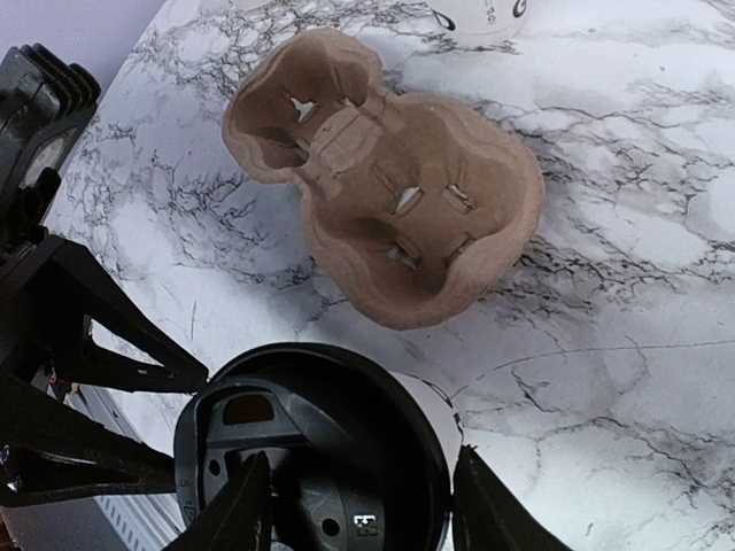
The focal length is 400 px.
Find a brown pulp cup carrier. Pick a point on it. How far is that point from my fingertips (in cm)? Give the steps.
Where the fingertips would meet: pixel (362, 473), depth: about 9.4 cm
Brown pulp cup carrier: pixel (422, 201), depth: about 21.8 cm
Forward = object depth - fingertip depth = 21.8 - 9.4 = 12.4 cm
Right of the fingertips: about 3.5 cm
Down from the fingertips: about -9.1 cm
Straight-line distance = sqrt(forward^2 + right^2 + down^2) = sqrt(12.4^2 + 3.5^2 + (-9.1)^2) = 15.8 cm
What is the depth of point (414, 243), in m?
0.21
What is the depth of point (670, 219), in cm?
16.0
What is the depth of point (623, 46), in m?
0.18
